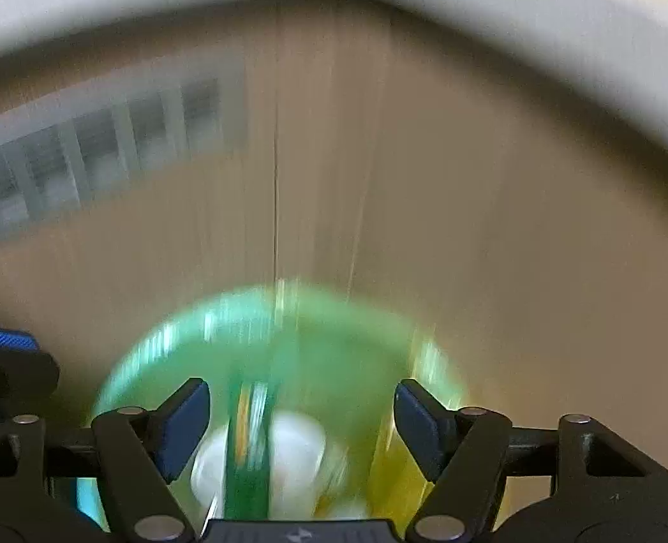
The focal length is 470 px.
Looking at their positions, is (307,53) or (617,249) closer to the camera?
(617,249)

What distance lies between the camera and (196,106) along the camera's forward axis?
0.32 m

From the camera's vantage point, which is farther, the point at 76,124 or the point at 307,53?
the point at 307,53

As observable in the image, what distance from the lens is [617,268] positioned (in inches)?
8.76

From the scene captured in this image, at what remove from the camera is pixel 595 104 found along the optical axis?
0.650 ft

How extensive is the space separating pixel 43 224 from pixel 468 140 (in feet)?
0.96

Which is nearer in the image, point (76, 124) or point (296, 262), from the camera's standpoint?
point (76, 124)

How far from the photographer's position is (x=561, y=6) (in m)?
0.18

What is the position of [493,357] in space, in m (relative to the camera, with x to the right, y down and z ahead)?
(0.114, 0.060, 0.325)

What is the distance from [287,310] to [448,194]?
181 mm

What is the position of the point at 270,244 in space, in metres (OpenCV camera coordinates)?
(-0.061, -0.026, 0.458)

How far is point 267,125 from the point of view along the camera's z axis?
36.8 centimetres

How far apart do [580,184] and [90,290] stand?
1.191ft

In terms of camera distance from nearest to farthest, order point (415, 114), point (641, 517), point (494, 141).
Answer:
point (641, 517)
point (494, 141)
point (415, 114)

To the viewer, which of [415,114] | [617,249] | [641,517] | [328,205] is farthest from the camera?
[328,205]

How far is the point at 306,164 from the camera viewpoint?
1.364 feet

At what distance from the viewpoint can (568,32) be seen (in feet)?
0.61

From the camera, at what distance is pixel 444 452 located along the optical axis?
0.332ft

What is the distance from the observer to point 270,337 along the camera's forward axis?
0.42 m

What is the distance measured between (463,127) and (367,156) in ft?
0.33

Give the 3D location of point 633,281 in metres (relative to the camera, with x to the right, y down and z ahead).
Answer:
(0.158, 0.005, 0.216)

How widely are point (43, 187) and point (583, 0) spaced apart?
33.7 centimetres
